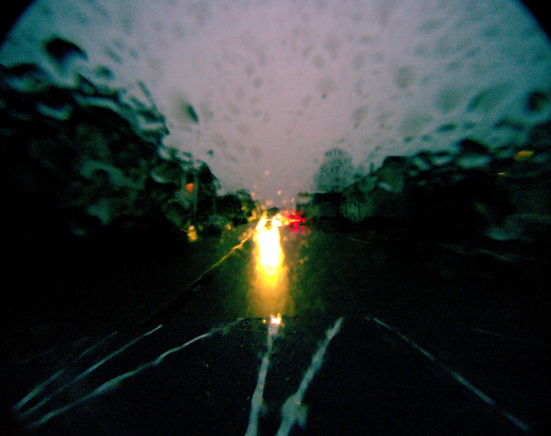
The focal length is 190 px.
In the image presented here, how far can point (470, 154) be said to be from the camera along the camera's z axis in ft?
77.5

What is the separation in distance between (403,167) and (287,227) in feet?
52.4

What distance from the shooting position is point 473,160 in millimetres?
22668

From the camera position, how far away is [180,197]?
18.7m

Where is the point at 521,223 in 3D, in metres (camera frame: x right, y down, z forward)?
(12.41, 0.18, 9.78)

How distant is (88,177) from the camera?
30.2 feet

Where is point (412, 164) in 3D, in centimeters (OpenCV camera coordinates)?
(1617, -664, 2310)

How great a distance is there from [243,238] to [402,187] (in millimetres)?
19111

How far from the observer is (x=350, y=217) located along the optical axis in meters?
34.1

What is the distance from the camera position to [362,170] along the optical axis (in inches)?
914

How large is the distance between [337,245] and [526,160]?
12.4m

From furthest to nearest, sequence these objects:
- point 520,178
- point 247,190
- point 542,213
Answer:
point 247,190, point 520,178, point 542,213

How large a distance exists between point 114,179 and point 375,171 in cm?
3250

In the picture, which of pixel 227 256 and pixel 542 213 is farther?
pixel 542 213

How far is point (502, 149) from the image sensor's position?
2332 cm

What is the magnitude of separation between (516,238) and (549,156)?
5.26 metres

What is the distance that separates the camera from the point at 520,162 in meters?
11.8

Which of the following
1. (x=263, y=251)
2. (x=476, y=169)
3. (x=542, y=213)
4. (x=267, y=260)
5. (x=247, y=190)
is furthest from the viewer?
(x=247, y=190)

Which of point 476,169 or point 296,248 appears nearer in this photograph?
point 296,248

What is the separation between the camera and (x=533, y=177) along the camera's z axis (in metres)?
11.2

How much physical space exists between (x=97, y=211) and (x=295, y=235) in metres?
13.1

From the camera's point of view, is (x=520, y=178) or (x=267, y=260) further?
(x=520, y=178)

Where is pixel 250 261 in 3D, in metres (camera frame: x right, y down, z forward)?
(-1.02, 1.60, 7.45)
